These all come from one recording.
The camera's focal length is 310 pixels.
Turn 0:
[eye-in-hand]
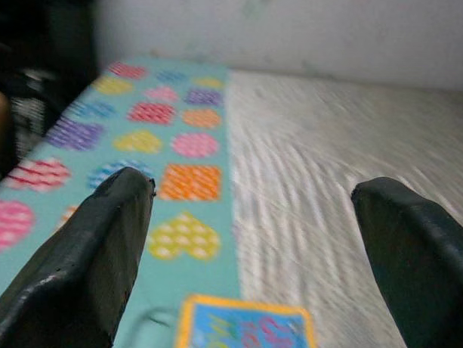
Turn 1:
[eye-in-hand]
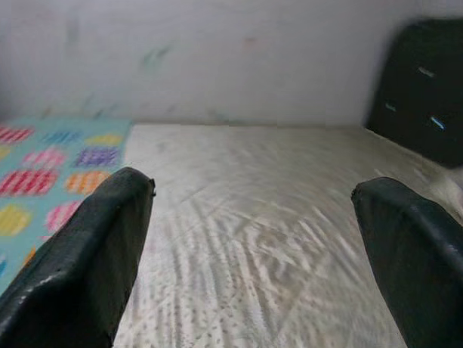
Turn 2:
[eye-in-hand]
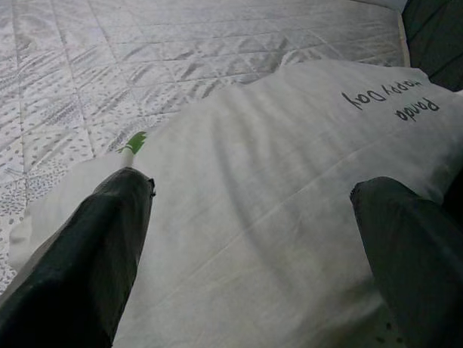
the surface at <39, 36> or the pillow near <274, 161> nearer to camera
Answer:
pillow near <274, 161>
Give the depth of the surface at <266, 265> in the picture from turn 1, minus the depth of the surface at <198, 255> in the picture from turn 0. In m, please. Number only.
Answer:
0.107
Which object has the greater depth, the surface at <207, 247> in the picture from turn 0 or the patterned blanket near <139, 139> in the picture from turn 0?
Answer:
patterned blanket near <139, 139> in the picture from turn 0
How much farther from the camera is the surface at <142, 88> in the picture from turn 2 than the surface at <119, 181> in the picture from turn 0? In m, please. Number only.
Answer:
0.529
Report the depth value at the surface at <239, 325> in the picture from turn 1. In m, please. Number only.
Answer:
0.489
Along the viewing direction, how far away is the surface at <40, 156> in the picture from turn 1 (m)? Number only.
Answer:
0.936
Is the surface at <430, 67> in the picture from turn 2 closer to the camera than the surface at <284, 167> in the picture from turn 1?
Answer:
Yes
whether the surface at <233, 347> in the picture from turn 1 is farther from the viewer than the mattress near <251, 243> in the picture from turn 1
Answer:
No
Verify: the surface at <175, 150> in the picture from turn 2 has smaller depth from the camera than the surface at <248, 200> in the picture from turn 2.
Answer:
No
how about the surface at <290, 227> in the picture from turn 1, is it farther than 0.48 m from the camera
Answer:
Yes
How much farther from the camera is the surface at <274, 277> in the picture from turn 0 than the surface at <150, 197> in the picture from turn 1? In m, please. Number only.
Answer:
0.398
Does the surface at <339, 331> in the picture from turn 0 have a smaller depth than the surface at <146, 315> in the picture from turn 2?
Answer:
No
